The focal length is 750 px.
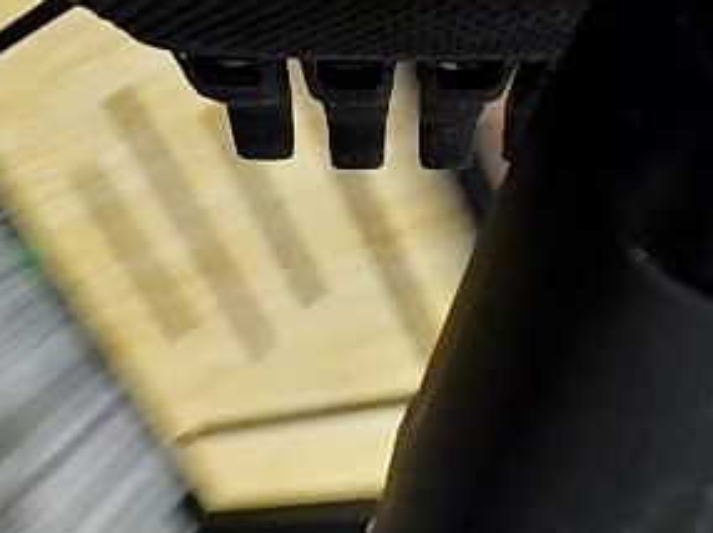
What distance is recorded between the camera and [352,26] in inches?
3.05

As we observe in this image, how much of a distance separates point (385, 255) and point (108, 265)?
293 millimetres

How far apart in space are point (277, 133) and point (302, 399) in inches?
22.85

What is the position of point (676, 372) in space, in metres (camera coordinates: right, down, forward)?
(0.022, 0.007, 0.051)

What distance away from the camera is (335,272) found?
0.630 m

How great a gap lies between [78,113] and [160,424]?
0.344 meters

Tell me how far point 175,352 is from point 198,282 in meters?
0.097

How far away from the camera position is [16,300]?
83.7 centimetres

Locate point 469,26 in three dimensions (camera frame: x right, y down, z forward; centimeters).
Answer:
(1.1, -2.4, 7.3)

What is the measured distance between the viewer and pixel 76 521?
2.733 ft

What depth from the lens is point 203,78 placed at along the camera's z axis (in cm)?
12.0

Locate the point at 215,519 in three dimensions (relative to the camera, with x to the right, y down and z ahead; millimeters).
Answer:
(-155, 285, 870)

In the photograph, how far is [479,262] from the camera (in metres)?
0.063

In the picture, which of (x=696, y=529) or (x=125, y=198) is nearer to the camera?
(x=696, y=529)

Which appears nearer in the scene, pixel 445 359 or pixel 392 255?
pixel 445 359

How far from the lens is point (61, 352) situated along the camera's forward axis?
2.840 feet

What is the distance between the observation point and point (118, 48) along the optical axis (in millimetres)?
613

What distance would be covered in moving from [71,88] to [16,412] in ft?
1.161

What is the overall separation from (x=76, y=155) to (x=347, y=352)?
296mm

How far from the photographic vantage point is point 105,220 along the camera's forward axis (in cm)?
71.1

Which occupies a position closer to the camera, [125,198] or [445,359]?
[445,359]
